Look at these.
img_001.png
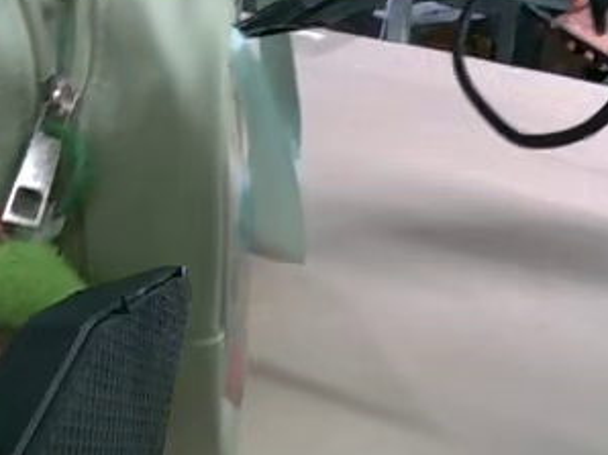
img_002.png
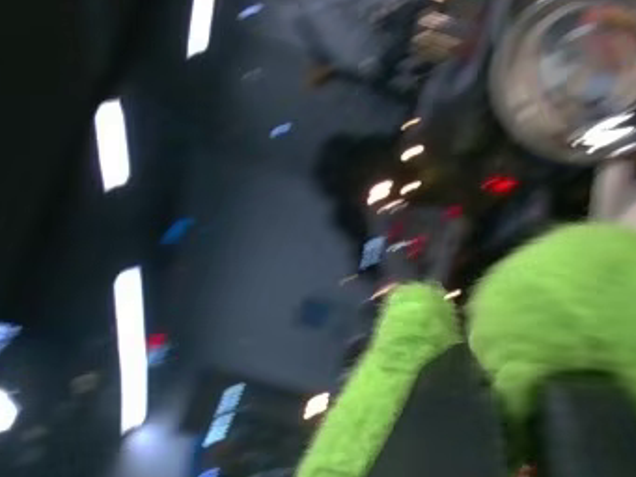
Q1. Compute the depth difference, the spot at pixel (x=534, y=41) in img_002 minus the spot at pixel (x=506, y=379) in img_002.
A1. Depth-wise, the spot at pixel (x=534, y=41) in img_002 exceeds the spot at pixel (x=506, y=379) in img_002 by 45.7 centimeters.

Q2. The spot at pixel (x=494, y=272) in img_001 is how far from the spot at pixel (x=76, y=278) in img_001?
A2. The distance from the spot at pixel (x=76, y=278) in img_001 to the spot at pixel (x=494, y=272) in img_001 is 25.2 centimeters.

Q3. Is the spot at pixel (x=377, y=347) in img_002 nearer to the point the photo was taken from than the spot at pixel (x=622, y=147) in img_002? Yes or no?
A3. yes

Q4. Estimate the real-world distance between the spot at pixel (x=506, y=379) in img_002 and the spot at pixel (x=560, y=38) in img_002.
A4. A straight line from the spot at pixel (x=506, y=379) in img_002 to the spot at pixel (x=560, y=38) in img_002 would be 50.0 centimeters long.

